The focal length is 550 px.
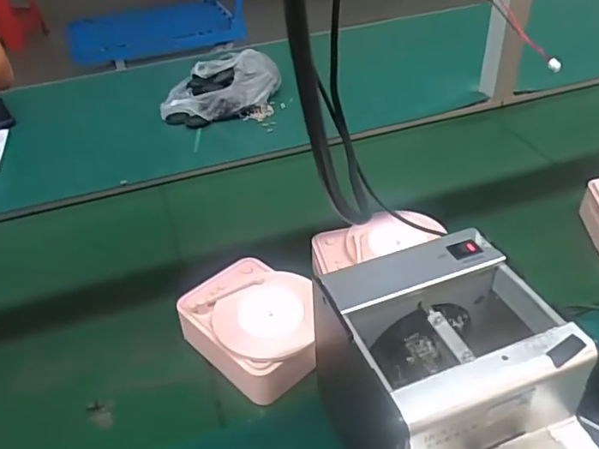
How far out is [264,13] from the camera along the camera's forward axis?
8.243ft

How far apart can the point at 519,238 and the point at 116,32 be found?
83.49 inches

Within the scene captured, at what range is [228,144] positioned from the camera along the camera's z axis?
80.5cm

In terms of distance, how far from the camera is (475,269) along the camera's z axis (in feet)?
1.217

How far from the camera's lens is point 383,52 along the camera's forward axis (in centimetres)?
85.8

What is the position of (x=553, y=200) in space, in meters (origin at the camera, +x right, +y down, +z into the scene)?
(0.351, -0.033, 0.769)

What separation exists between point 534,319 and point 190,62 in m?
0.789

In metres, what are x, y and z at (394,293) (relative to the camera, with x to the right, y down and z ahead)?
(0.061, 0.045, 0.357)

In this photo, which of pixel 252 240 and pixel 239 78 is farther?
pixel 239 78

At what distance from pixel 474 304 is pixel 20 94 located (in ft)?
2.805

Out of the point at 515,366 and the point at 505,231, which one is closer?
the point at 515,366

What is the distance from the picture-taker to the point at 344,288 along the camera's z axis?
1.178 feet

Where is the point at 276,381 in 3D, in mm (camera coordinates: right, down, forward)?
(-19, 132, 463)

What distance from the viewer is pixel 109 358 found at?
1.692ft

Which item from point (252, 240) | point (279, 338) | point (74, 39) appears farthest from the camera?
point (74, 39)

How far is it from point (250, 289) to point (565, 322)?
270 mm

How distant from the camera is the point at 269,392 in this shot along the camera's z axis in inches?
18.33

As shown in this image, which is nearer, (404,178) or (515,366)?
(515,366)

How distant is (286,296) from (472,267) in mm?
193

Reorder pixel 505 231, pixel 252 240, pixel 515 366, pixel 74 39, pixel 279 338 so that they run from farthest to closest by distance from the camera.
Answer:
1. pixel 74 39
2. pixel 505 231
3. pixel 252 240
4. pixel 279 338
5. pixel 515 366

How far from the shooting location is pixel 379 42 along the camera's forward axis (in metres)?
0.852

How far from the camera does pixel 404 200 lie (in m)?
0.824

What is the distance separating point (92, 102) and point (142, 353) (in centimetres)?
54.1
